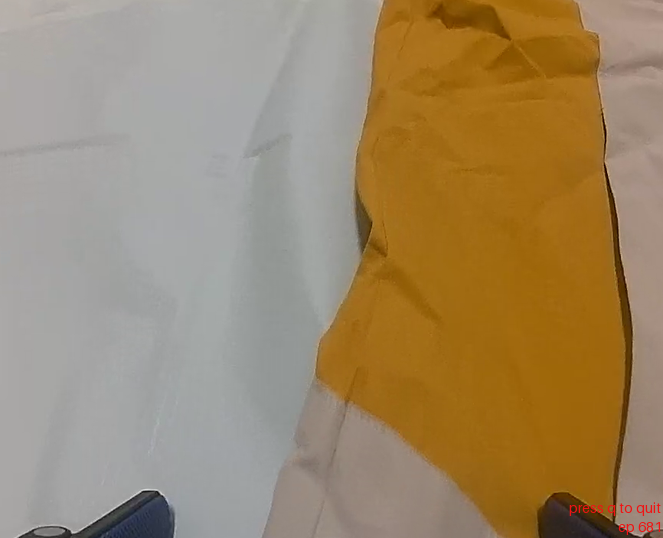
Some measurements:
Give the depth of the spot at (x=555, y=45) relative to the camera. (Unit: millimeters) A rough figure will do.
243 millimeters
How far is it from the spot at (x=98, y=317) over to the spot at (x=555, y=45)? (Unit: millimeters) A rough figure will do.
232 millimeters
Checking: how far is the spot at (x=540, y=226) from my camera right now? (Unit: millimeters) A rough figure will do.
185 millimeters
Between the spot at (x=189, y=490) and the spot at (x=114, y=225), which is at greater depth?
The spot at (x=114, y=225)
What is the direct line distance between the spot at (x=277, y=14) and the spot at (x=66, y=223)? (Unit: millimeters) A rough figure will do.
168 millimeters
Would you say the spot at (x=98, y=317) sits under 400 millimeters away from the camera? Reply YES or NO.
YES
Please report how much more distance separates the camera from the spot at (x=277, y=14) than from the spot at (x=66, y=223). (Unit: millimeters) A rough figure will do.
77 millimeters
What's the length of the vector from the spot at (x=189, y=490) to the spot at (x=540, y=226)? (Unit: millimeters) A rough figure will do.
143 millimeters
